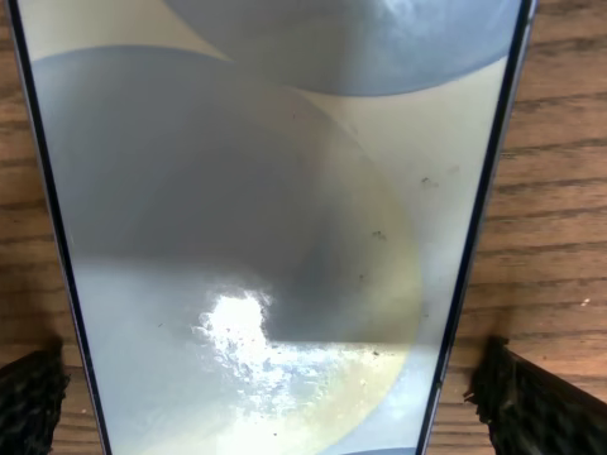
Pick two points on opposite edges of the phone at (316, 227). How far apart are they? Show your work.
True span: about 8.4 cm
Opposite edges: (55, 227), (479, 227)
Span in pixels = 479 - 55 = 424 px
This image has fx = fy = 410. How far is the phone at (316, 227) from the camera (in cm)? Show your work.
Distance from the camera = focal length * true span / span in pixels = 410 * 8.4 / 424 = 8.1 cm
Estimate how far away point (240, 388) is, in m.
0.097
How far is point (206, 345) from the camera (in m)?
0.092
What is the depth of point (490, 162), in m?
0.076
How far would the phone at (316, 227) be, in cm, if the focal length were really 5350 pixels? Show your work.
Distance from the camera = focal length * true span / span in pixels = 5350 * 8.4 / 424 = 106.0 cm
